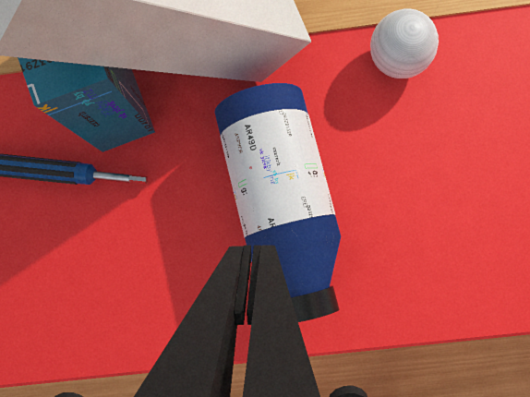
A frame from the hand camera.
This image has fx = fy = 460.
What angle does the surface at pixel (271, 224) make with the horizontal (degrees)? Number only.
23

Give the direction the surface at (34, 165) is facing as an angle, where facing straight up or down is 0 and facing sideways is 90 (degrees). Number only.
7

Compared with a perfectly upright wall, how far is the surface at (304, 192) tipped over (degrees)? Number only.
66

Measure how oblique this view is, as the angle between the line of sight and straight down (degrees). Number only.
9

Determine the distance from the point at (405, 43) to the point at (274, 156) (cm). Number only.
10.2

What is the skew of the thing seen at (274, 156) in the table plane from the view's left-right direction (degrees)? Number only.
76

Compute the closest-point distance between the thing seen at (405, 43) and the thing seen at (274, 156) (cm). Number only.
5.1

